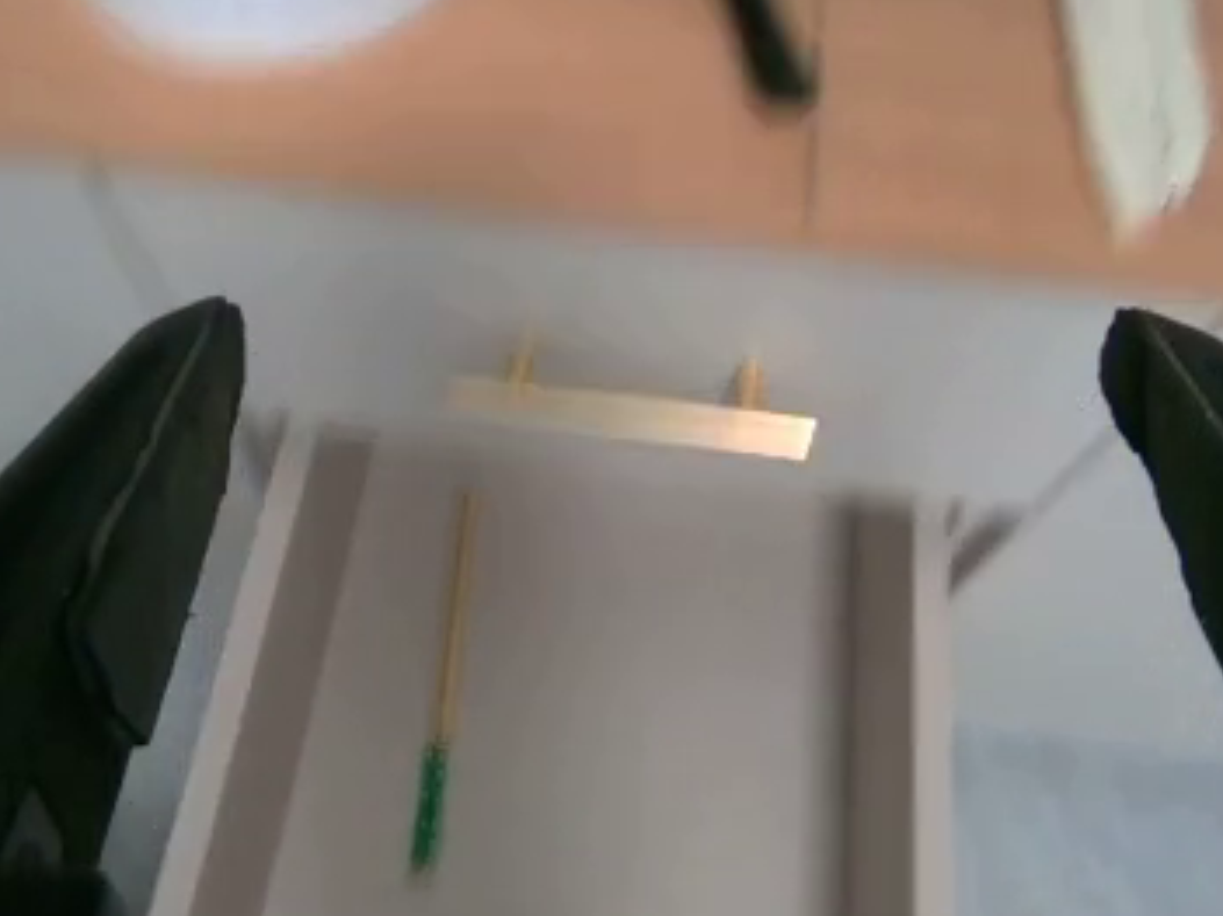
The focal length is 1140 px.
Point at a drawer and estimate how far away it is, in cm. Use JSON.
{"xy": [698, 764], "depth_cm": 67.7}
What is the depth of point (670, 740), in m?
0.682
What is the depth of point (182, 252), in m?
0.404
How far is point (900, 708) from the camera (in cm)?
58.9
